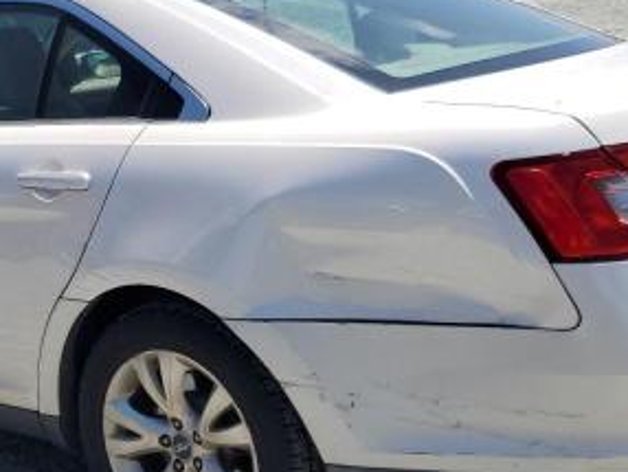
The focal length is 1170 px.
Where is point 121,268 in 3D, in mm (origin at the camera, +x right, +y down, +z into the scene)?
(-482, 82, 2915)

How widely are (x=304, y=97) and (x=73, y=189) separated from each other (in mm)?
681

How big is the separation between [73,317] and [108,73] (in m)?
0.67

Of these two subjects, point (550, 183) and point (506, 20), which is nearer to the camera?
point (550, 183)

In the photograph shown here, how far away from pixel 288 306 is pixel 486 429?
20.1 inches

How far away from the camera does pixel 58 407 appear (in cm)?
323

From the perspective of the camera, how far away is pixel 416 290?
252cm

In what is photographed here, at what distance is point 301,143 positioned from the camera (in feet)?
8.81

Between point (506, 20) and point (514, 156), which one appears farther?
point (506, 20)

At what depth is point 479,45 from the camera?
3295mm

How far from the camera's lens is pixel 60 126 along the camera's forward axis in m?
3.21

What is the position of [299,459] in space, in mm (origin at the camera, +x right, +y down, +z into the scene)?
(-34, 531, 2774)

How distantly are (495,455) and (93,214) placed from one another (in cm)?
118

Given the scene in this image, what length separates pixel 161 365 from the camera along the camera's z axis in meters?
2.96

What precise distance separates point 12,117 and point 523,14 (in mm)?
1600

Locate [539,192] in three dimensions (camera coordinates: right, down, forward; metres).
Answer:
(0.45, -0.09, 2.42)

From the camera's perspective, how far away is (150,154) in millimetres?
2922

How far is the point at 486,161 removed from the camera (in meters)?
2.46

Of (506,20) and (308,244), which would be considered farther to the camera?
(506,20)

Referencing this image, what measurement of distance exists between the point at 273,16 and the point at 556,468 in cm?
141

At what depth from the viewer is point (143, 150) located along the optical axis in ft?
9.65
